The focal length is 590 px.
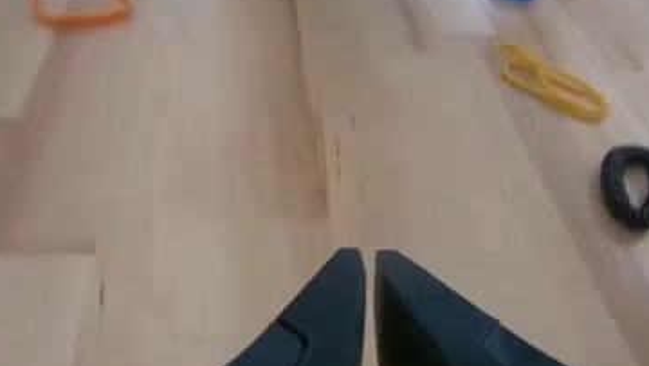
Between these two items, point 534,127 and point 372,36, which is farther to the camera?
point 372,36

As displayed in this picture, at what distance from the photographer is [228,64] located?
320mm

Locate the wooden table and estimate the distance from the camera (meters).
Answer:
(201, 168), 0.261 meters

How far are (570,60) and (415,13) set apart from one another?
106 mm

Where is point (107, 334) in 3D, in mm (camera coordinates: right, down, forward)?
(-74, 52, 198)

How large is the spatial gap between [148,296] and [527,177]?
0.186 meters

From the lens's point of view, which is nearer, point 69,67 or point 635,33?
point 69,67

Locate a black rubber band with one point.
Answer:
(635, 183)

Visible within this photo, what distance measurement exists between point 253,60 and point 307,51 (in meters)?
0.034

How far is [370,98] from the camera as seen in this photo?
0.318 metres

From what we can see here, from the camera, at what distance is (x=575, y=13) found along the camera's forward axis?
1.412ft

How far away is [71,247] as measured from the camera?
0.221 m

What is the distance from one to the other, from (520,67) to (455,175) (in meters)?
0.121

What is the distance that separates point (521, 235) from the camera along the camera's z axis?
26.0cm

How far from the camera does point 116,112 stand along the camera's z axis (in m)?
0.280

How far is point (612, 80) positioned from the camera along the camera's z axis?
0.369 meters

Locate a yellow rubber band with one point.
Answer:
[554, 82]

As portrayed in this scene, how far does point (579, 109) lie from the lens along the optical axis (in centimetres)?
33.4

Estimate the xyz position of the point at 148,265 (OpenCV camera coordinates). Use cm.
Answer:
(-6.7, 3.1, 22.1)

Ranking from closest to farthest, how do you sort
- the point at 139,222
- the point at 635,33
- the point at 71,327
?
1. the point at 71,327
2. the point at 139,222
3. the point at 635,33
